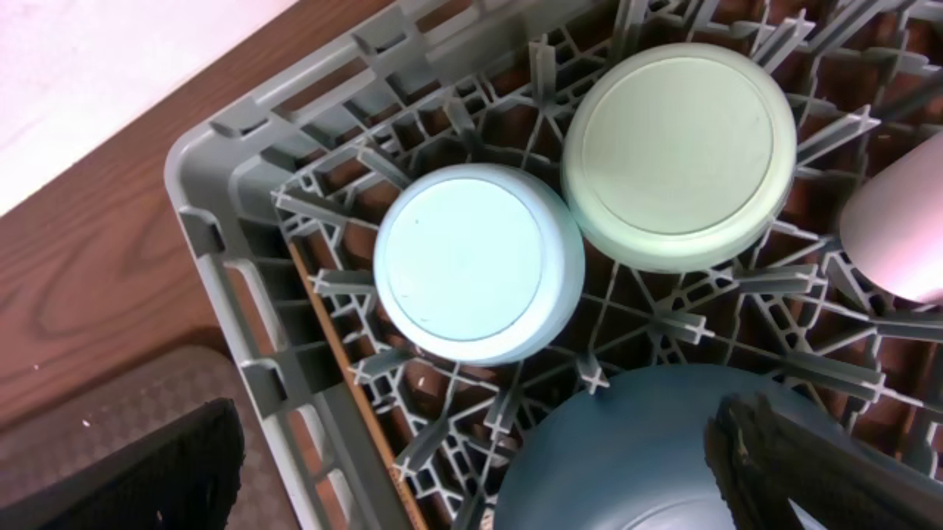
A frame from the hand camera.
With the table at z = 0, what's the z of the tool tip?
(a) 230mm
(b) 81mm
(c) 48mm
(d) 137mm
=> (a)
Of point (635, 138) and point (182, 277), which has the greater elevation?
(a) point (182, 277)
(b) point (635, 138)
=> (b)
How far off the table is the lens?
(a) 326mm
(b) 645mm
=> (a)
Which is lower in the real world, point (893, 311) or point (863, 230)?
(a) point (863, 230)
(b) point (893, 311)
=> (b)
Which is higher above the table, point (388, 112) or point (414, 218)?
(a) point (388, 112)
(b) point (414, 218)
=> (b)
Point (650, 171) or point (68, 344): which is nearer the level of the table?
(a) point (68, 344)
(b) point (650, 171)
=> (a)
